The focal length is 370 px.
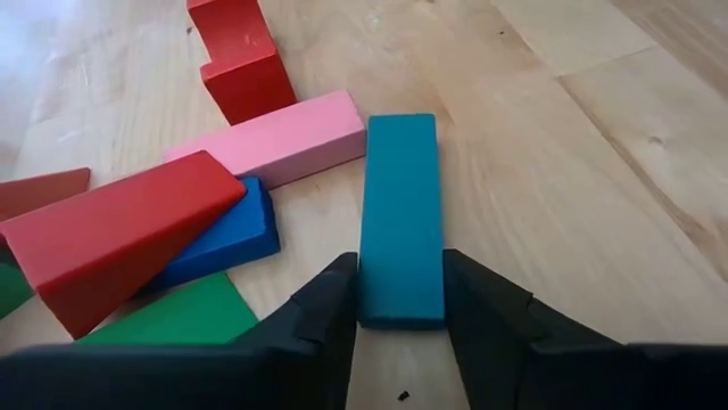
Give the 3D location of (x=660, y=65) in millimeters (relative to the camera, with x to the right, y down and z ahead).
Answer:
(118, -58, 147)

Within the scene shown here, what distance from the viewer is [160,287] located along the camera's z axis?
0.382 feet

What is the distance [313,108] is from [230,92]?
3.3 cm

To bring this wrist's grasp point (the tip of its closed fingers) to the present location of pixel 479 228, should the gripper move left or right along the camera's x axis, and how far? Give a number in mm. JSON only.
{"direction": "right", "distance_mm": 27}

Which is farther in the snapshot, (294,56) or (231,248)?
(294,56)

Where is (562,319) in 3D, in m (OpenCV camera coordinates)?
(0.034, 0.019, 0.064)

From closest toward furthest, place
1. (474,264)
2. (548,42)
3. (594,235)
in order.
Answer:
1. (474,264)
2. (594,235)
3. (548,42)

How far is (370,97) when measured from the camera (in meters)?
0.16

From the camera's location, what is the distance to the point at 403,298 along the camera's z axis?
0.10 meters

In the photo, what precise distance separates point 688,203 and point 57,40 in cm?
31.8

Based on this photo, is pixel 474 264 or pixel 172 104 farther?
pixel 172 104

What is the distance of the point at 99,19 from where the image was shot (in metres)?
0.22

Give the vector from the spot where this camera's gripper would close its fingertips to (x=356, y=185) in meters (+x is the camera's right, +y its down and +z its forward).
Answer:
(-0.014, -0.028, 0.026)

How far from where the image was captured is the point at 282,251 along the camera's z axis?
12.6 cm

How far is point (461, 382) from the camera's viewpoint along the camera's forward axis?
99mm

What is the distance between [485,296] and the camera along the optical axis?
0.07 metres

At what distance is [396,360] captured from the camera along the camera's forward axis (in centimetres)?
10.4

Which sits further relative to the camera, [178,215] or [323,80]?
[323,80]

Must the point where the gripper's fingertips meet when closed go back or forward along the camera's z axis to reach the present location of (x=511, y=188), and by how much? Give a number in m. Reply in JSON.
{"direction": "forward", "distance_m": 0.018}

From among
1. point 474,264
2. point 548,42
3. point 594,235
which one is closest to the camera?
point 474,264

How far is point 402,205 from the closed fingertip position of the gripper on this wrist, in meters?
0.02

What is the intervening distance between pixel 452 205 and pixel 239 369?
0.334ft

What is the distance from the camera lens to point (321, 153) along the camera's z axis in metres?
0.13

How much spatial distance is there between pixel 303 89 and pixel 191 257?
92mm

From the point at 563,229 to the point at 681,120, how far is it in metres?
0.07

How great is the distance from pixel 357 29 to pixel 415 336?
15.1 cm

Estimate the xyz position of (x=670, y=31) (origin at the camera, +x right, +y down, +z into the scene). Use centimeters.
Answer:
(13.0, -7.6, 15.6)
